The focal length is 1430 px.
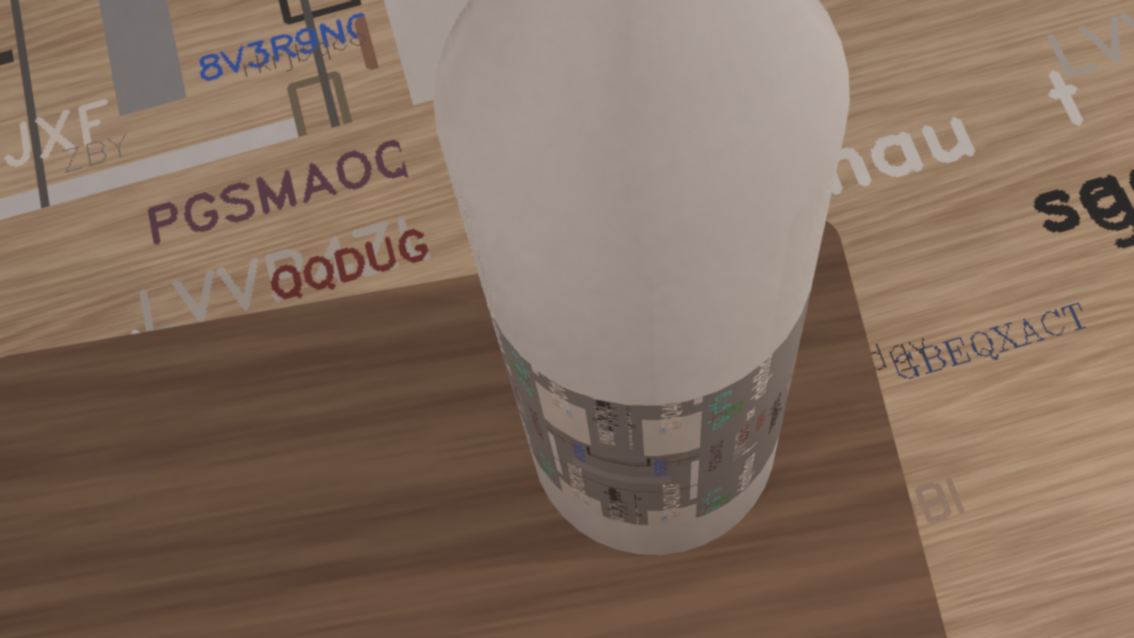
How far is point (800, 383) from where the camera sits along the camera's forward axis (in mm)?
520

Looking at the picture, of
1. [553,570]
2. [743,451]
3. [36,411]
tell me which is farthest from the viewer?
[36,411]

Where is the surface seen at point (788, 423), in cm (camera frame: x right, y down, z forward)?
(8.0, 3.7, 51.4)

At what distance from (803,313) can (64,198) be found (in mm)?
335

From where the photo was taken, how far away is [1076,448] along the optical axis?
50.4 centimetres

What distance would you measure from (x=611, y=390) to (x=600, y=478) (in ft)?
0.263

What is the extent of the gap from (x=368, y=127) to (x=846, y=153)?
7.47 inches

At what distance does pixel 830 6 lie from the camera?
58.3 cm

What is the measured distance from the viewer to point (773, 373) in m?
0.377

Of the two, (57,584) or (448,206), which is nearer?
(57,584)

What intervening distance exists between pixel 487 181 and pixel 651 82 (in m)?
0.046

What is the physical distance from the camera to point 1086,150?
550 millimetres

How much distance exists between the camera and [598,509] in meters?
0.459

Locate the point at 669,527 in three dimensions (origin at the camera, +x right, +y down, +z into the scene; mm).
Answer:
(33, 68, 466)

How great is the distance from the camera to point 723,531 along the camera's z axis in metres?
0.496

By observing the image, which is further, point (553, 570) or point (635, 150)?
point (553, 570)

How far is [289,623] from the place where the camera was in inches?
19.60

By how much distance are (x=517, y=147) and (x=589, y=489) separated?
18.5 centimetres

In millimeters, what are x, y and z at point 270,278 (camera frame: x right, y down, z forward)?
(-114, -16, 552)

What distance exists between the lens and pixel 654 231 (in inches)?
10.97

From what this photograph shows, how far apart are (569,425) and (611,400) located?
0.114 feet

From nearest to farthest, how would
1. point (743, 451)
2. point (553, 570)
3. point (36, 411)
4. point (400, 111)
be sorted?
point (743, 451), point (553, 570), point (36, 411), point (400, 111)

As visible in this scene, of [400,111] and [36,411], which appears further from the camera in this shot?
[400,111]
